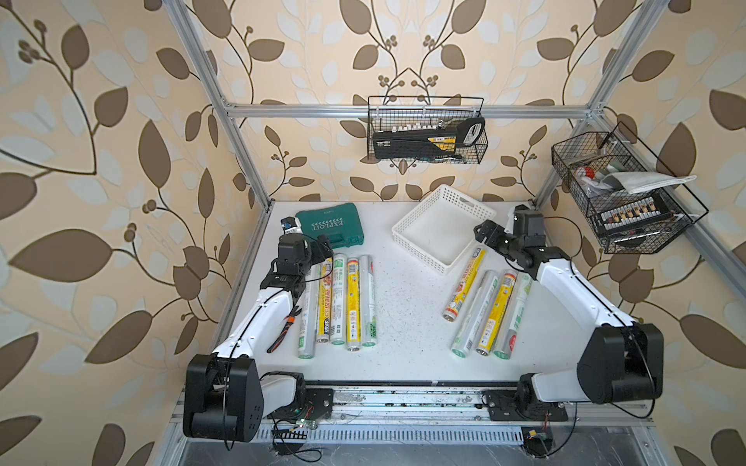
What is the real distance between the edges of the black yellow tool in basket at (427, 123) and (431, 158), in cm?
10.5
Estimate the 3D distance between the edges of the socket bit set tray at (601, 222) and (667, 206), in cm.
12.5
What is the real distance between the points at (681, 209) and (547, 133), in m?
0.486
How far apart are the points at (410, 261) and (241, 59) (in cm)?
82.7
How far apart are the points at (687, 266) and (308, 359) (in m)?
0.968
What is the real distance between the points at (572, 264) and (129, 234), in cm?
92.9
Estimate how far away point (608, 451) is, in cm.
69.3
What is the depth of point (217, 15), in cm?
75.6
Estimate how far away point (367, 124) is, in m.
0.960
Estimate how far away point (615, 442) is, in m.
0.704
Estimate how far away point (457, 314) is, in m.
0.892
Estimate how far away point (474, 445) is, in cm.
70.4
